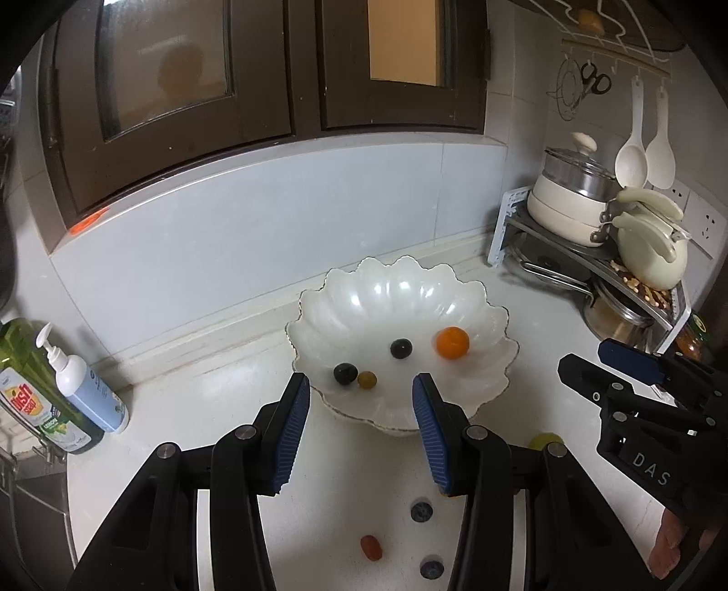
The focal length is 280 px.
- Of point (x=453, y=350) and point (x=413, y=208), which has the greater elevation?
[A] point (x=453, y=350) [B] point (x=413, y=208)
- [B] point (x=413, y=208)
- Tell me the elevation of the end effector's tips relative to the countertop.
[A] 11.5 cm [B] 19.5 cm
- [B] 19.5 cm
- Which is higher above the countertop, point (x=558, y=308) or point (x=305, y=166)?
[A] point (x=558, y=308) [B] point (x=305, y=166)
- [B] point (x=305, y=166)
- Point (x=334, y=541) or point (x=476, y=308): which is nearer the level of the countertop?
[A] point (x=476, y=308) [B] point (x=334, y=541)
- [B] point (x=334, y=541)
